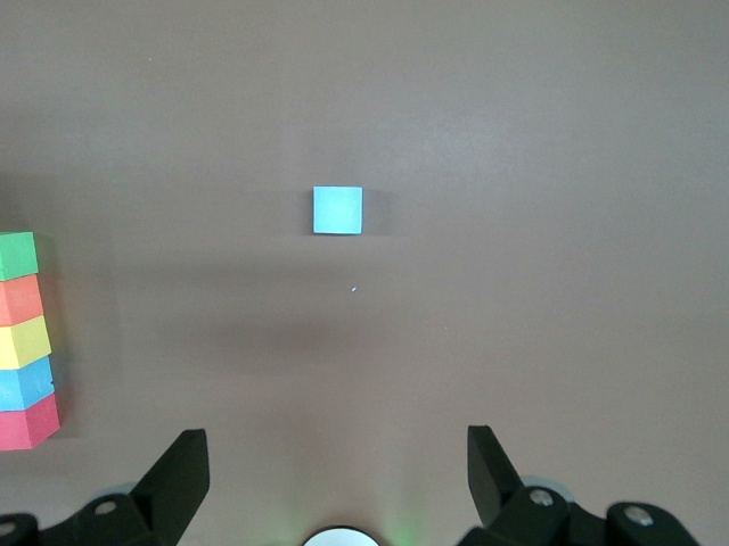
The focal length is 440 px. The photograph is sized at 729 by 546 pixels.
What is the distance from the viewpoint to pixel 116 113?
59.4 centimetres

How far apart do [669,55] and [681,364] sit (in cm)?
43.6

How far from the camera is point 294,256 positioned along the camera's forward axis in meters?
0.627

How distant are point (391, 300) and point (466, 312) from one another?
0.362ft

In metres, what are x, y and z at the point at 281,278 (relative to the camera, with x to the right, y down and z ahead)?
(-0.122, 0.005, 0.632)

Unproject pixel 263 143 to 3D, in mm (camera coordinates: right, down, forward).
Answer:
(-141, -179, 600)

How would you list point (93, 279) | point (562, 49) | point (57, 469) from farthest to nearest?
point (57, 469), point (93, 279), point (562, 49)

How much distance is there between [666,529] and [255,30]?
646 millimetres

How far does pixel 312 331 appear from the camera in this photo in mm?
647

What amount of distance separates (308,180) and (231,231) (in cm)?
13.0

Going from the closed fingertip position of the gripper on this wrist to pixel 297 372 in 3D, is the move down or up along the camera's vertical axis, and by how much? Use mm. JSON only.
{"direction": "down", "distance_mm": 87}

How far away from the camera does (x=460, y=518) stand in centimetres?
70.0

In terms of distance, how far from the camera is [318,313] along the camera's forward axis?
2.105ft

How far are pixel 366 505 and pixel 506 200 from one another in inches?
20.33

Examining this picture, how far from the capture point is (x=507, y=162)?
1.973ft

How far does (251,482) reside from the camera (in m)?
0.692

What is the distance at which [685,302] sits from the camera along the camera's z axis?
2.079 feet

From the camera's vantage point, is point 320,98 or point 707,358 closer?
point 320,98

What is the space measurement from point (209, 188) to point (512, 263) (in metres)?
0.438

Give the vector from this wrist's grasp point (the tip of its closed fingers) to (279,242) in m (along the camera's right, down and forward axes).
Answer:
(-0.113, -0.105, 0.460)

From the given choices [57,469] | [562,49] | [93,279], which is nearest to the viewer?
[562,49]

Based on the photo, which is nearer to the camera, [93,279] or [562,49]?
[562,49]

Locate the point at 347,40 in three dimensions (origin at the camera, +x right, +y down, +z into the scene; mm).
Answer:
(-25, -308, 575)

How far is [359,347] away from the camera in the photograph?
65.0 cm

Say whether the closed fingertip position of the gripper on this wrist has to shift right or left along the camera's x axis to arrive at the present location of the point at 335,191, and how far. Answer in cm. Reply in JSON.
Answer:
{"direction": "left", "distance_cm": 2.9}

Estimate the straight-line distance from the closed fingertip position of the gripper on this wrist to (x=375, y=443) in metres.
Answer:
0.552

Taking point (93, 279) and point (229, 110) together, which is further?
point (93, 279)
